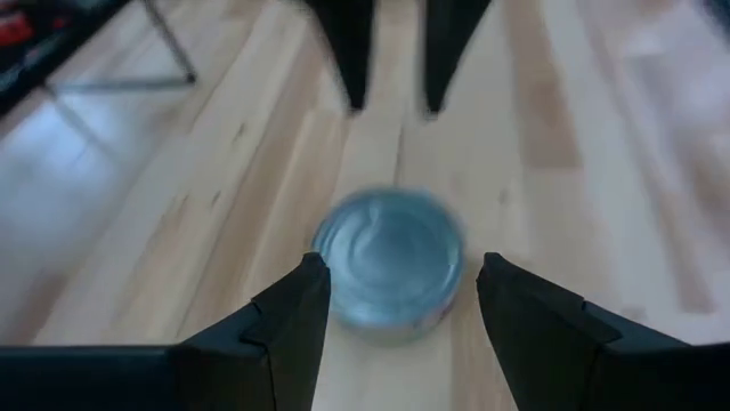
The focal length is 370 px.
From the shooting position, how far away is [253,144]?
0.320 meters

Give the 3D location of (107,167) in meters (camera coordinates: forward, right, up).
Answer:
(0.327, -0.233, 0.037)

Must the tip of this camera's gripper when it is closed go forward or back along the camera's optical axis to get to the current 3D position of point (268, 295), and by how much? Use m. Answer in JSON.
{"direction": "back", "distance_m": 0.031}

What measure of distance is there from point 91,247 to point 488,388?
0.288 meters

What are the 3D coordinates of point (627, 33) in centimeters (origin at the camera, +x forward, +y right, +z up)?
(34.9, 24.8, 16.8)

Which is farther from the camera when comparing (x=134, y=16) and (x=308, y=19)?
(x=134, y=16)

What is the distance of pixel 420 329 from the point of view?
20.6 centimetres

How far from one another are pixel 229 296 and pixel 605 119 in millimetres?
304

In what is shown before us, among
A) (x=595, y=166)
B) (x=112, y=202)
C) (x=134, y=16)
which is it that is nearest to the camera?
(x=595, y=166)

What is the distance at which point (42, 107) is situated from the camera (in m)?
0.406

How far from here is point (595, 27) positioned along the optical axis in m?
0.362

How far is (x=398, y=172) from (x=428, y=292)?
0.376 feet

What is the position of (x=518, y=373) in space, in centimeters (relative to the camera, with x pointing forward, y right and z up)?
(8.2, 3.4, -3.7)

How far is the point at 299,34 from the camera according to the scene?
1.416 feet

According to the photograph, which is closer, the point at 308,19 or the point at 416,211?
the point at 416,211

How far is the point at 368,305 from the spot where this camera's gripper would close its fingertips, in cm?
8.5

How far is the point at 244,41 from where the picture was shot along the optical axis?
439 mm

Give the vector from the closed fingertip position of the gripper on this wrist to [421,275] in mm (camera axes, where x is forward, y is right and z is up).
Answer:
(86, 18, -16)

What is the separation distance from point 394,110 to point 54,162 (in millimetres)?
320

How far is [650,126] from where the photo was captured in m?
0.275

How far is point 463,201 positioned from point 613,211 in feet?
0.308

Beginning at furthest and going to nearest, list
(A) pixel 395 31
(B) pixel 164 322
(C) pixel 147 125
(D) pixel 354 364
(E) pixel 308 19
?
(E) pixel 308 19 → (A) pixel 395 31 → (C) pixel 147 125 → (B) pixel 164 322 → (D) pixel 354 364

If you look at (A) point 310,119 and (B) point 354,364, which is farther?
(A) point 310,119

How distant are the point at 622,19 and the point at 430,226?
333mm

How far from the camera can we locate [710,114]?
0.898 feet

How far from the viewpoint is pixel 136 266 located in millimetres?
257

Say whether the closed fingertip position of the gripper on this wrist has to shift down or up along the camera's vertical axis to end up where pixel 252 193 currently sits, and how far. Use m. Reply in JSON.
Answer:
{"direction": "up", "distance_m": 0.031}
